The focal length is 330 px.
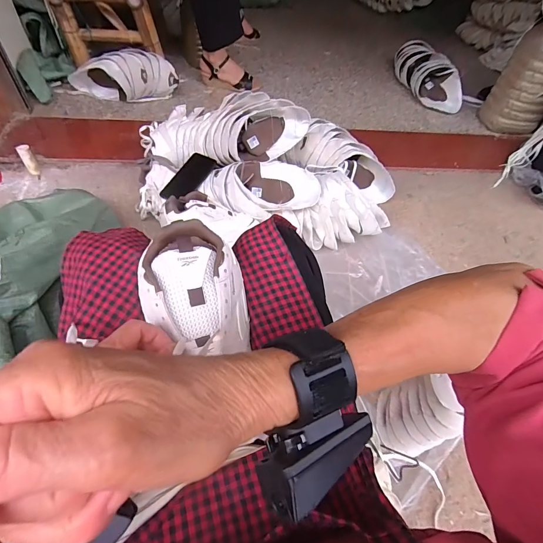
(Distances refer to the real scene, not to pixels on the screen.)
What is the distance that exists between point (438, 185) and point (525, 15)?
107.2 centimetres

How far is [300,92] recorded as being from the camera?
1.276 m

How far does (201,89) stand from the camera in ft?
4.028

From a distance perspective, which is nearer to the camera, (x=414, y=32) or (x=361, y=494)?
(x=361, y=494)

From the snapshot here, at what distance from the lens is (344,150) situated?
3.019 ft

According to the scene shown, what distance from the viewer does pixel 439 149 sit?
117.0cm

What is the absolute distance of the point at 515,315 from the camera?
0.202 meters

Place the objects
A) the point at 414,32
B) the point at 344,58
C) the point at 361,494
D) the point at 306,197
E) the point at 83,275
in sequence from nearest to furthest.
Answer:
the point at 361,494
the point at 83,275
the point at 306,197
the point at 344,58
the point at 414,32

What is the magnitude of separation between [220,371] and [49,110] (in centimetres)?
128.6

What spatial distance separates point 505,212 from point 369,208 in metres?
0.510

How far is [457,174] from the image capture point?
1092 mm

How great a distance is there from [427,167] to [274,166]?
569 millimetres

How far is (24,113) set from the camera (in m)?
1.038

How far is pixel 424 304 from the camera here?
0.193 metres

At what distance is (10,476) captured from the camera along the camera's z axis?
0.097 meters

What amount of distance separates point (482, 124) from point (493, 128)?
5.5 centimetres

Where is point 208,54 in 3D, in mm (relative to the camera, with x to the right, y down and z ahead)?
(-221, -768, 1170)

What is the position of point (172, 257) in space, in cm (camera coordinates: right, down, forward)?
(-10.5, -1.5, 35.1)

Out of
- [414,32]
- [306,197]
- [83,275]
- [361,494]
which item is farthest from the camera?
[414,32]

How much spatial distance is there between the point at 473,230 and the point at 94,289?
3.498 ft

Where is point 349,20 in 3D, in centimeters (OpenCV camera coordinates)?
(41.8, -133.8, 176.2)

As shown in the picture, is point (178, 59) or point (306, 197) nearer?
point (306, 197)

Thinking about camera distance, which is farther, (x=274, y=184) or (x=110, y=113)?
(x=110, y=113)
